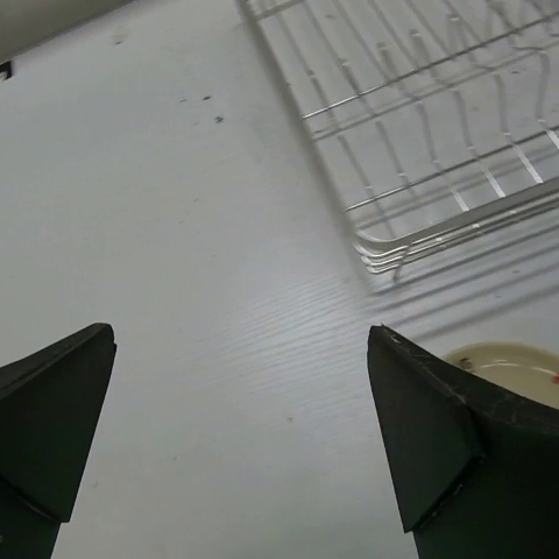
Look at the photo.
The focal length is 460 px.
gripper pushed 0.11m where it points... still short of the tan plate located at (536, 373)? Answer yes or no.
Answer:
No.
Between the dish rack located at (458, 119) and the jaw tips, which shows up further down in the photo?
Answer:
The jaw tips.
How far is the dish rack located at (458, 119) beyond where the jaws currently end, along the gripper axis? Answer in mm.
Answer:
299mm.
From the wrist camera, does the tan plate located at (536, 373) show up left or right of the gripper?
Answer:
Right.
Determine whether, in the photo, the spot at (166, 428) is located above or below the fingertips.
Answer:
Below.
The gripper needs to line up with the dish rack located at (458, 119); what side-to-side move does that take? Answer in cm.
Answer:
18.9cm right.
